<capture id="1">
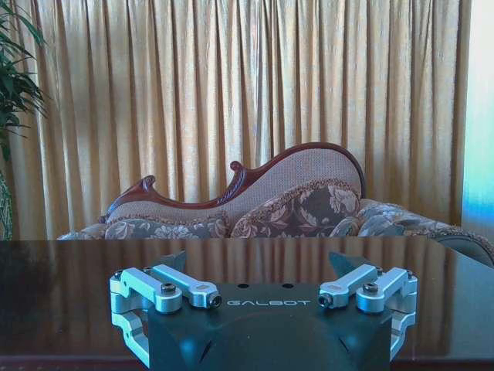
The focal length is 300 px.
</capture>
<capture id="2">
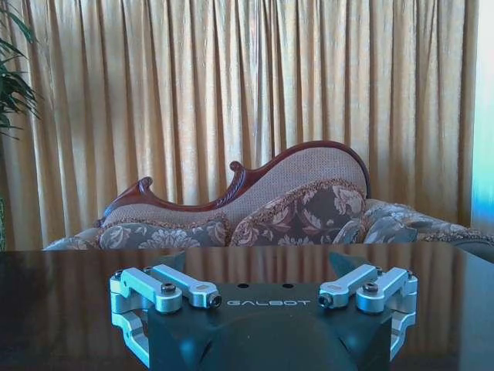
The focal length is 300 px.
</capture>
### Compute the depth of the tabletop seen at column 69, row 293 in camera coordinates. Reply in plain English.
Maybe 0.5 meters.

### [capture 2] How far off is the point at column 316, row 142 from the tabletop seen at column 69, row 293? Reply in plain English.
Approximately 1.6 meters.

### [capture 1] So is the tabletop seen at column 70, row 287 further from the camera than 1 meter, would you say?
no

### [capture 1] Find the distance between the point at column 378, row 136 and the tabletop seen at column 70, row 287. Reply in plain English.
roughly 2.4 meters

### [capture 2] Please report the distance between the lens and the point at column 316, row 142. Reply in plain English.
It's about 1.8 meters away.

